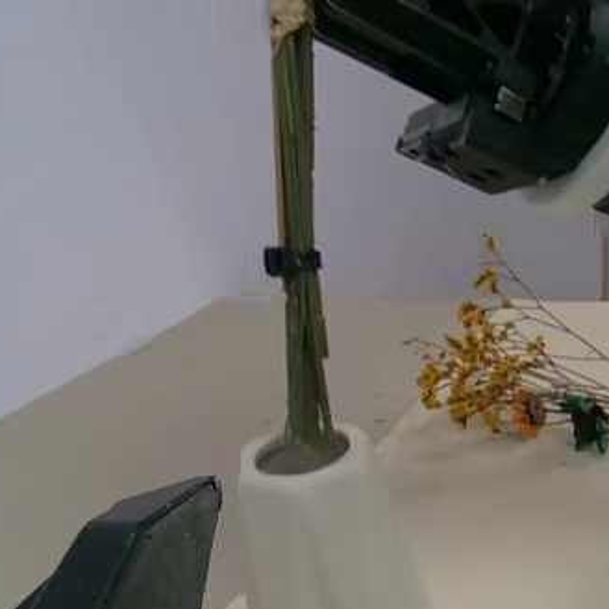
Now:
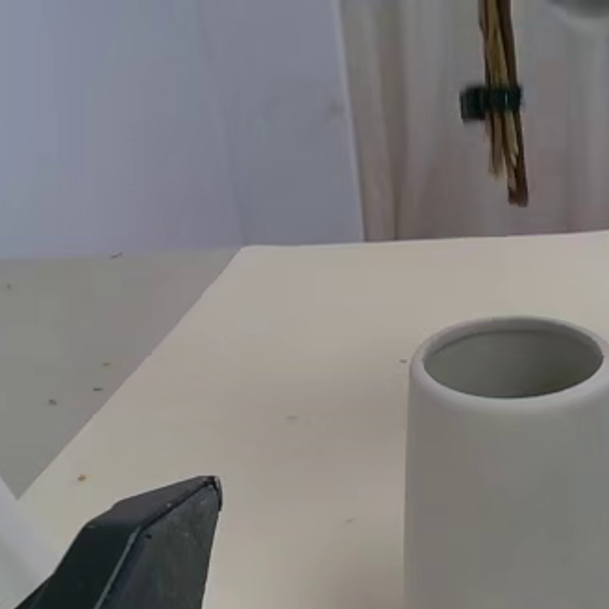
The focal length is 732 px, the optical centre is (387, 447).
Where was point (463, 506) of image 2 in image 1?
out of view
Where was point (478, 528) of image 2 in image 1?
out of view
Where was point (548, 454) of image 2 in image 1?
out of view
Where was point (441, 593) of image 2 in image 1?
out of view
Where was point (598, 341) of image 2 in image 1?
out of view
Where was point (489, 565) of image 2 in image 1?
out of view
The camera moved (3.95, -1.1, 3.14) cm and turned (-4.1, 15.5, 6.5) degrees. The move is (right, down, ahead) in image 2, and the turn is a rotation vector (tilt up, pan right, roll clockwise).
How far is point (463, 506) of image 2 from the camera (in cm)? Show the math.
Match in image 1: out of view, so can't triangulate
Estimated depth ≈ 19.2 cm
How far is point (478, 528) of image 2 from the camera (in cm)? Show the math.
Match in image 1: out of view, so can't triangulate
Estimated depth ≈ 19.3 cm
